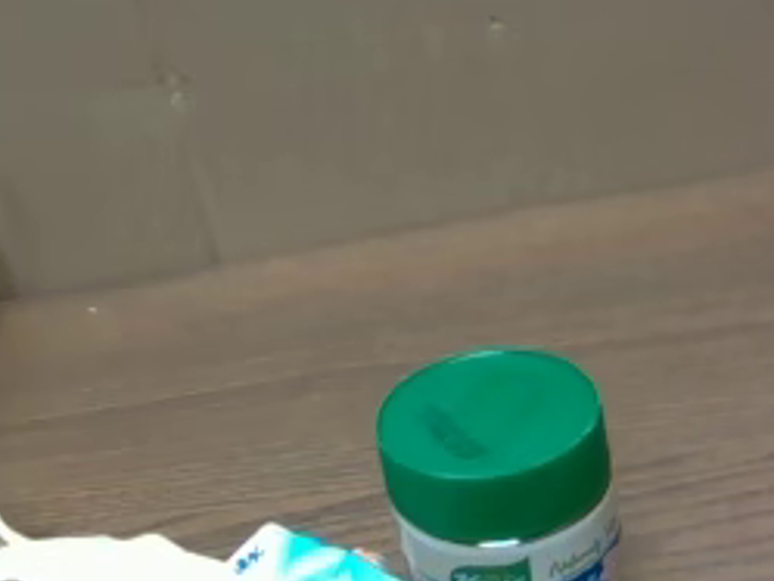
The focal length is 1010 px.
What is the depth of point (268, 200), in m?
0.630
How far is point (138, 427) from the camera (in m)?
0.497
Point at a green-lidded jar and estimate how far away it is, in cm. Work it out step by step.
Location: (495, 430)
Endpoints: (404, 533), (613, 503)
Span in the image = √((613 − 404)² + (533 − 503)²) = 211 px
Real span ≈ 5.8 cm
Depth = focal length × real span ÷ span in the image = 1010 × 5.8 ÷ 211 = 27.8 cm
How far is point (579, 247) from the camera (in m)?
0.544
